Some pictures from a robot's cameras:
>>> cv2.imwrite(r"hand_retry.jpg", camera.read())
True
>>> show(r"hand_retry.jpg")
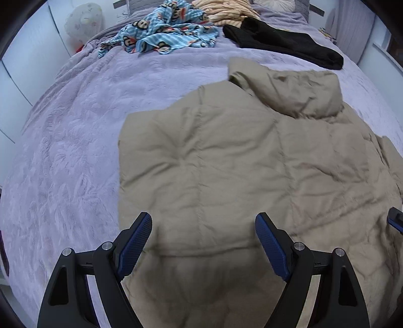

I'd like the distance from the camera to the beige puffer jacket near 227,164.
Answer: Somewhere near 6.2 inches.
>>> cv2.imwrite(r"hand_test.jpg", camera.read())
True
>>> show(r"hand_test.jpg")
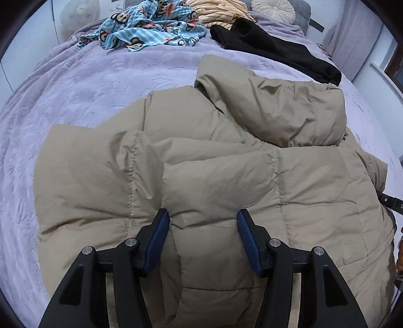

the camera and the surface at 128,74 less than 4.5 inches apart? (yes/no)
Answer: No
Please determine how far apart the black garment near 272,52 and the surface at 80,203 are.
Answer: 19.7 inches or so.
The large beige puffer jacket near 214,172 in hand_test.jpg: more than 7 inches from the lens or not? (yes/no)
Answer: No
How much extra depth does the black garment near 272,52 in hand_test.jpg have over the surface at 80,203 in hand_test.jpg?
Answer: The black garment near 272,52 in hand_test.jpg is farther by 8.8 inches.
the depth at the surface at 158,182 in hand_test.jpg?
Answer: 3.9 inches or so.
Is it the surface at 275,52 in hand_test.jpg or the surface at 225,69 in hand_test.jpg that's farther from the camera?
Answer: The surface at 275,52 in hand_test.jpg is further.
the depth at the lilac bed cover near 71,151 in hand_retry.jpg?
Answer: It's 8.4 inches away.
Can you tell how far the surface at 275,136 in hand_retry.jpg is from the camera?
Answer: Roughly 6.7 inches from the viewpoint.
